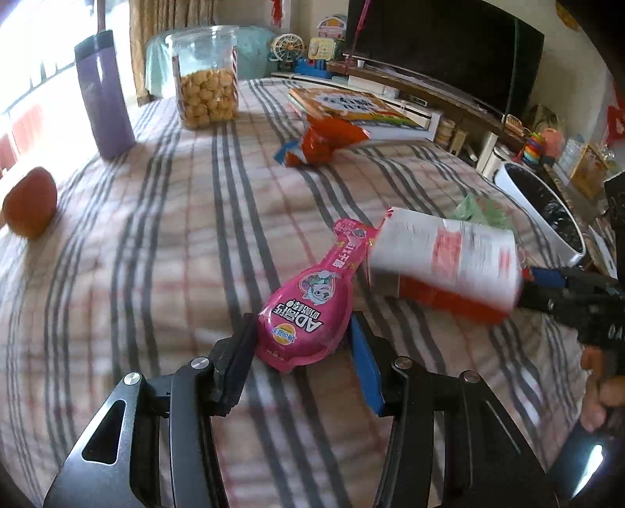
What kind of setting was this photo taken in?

An indoor living room

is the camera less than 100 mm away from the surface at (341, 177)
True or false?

False.

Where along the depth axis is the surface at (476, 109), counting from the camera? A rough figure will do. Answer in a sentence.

By my estimate, the surface at (476, 109) is 895 mm from the camera.

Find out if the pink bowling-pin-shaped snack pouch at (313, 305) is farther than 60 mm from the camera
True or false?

True.

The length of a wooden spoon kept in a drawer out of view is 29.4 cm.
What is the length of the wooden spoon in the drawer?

The wooden spoon is 29.4 cm long.

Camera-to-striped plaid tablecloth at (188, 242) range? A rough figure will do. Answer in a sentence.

The striped plaid tablecloth at (188, 242) is at a depth of 154 mm.

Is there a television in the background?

Yes, there is a large dark television in the background.

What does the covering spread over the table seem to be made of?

Woven fabric

